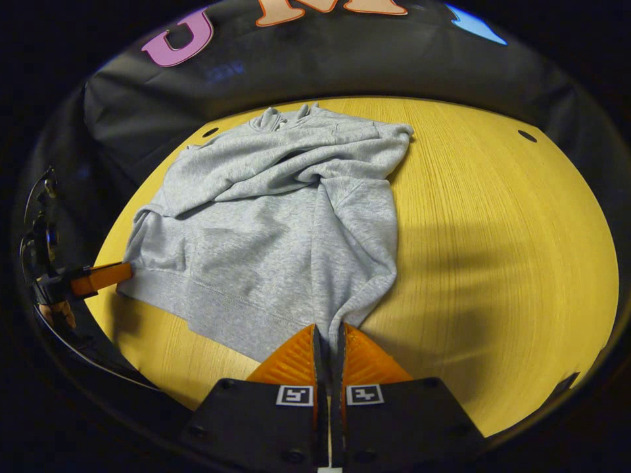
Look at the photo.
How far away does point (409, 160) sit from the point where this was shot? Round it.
Roughly 0.25 m
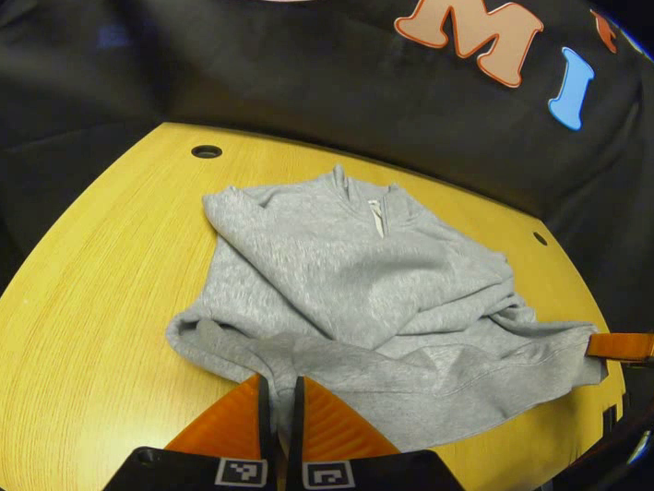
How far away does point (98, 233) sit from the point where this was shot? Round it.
Roughly 0.26 m
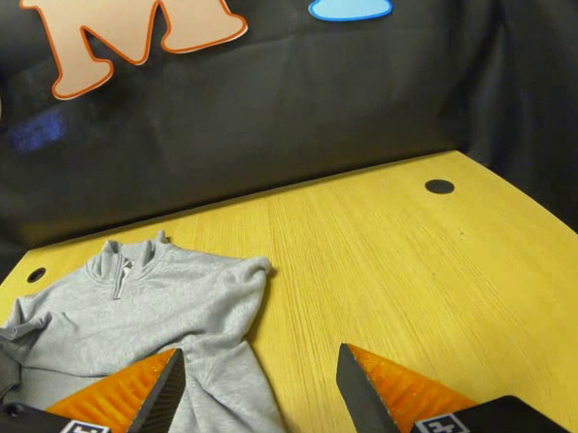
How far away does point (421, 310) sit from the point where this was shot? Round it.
Roughly 0.32 m
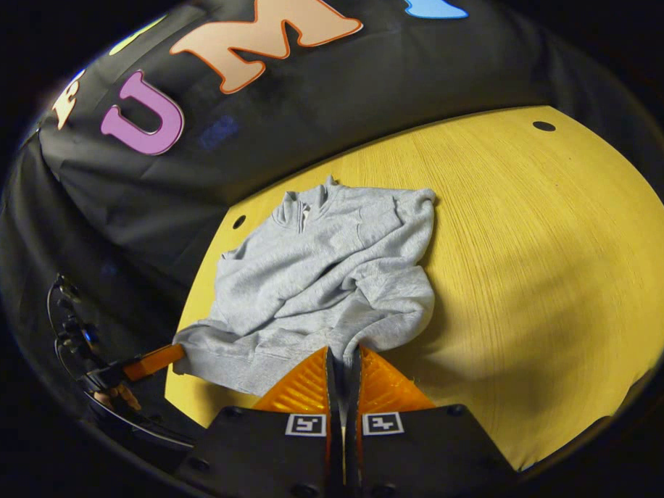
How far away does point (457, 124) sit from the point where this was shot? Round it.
Roughly 0.41 m
